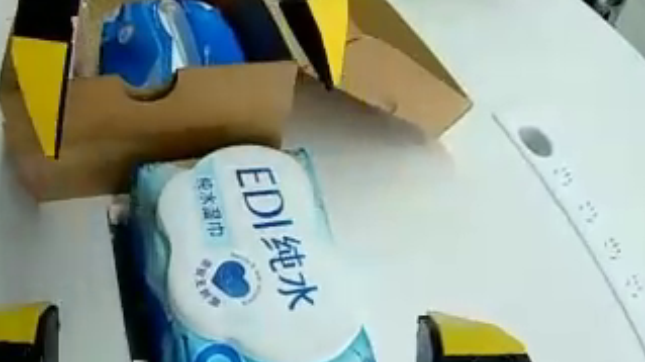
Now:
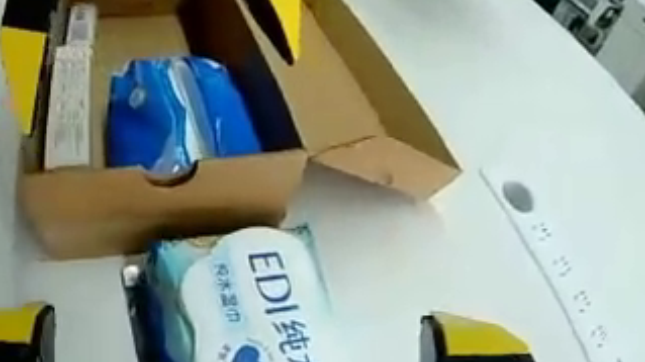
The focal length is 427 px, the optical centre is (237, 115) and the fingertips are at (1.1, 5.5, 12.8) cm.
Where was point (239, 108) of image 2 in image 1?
[230, 39]
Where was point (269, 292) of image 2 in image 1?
[259, 206]
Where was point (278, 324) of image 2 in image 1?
[267, 240]
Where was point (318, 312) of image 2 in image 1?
[315, 231]
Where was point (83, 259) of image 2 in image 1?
[67, 199]
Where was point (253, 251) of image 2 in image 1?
[242, 167]
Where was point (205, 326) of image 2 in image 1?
[182, 239]
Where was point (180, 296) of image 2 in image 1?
[158, 210]
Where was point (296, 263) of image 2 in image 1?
[290, 180]
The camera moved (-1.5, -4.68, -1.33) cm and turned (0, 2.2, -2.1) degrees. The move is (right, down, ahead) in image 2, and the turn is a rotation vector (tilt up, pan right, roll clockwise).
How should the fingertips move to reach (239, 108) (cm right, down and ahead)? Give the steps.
Match in image 1: (230, 39)
Lens distortion: small
Without the rotation = (230, 39) rotated by (0, -2.2, 2.1) degrees = (216, 38)
Shift in y = 38 − 108 = -70 px
Pixels from centre = 38 − 115 = -77 px
Depth = (focal length × move down − pixels from centre × move ahead) ÷ shift = (427 × (-4.68) − (-77) × (-1.33)) ÷ (-70) = (-1998.36 − 102.41) ÷ (-70) = -2100.77 ÷ (-70) = 30.0 cm
Right of the camera = (x − centre x) × depth ÷ focal length = (239 − 237) × 30.0 ÷ 427 = 0.1 cm
Down from the camera = (y − centre y) × depth ÷ focal length = (108 − 115) × 30.0 ÷ 427 = -0.5 cm
Offset = (right, down, depth) − fingertips = (0.1, -0.5, 30.0) − (1.1, 5.5, 12.8) = (-1.0, -6.0, 17.2) cm
Would the fingertips close on that exact spot? no
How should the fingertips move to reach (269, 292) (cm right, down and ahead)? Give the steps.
Match in image 1: (259, 206)
Lens distortion: too large to triangulate
Depth ≈ 19.5 cm
Right of the camera ≈ 1.6 cm
Down from the camera ≈ 8.6 cm
Offset = (right, down, depth) − fingertips = (1.6, 8.6, 19.5) − (1.1, 5.5, 12.8) = (0.5, 3.1, 6.7) cm
Would the fingertips close on that exact spot? no
